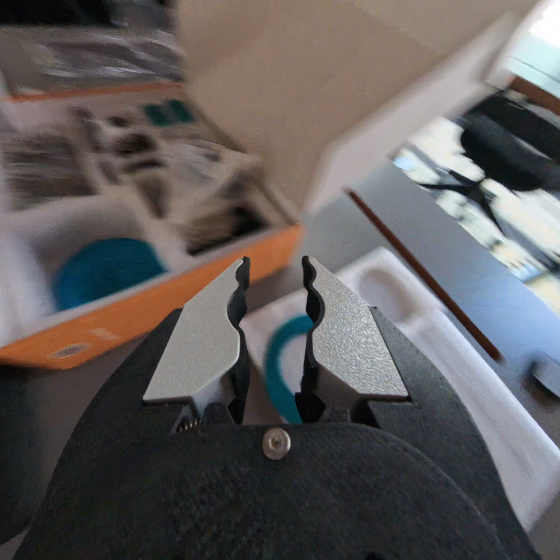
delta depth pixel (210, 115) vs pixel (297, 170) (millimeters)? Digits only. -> 62
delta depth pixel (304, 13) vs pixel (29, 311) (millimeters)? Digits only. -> 172
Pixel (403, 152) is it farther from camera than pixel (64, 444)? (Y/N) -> Y
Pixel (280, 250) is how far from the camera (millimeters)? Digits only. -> 289
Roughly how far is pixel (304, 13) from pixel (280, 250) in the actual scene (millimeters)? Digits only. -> 399
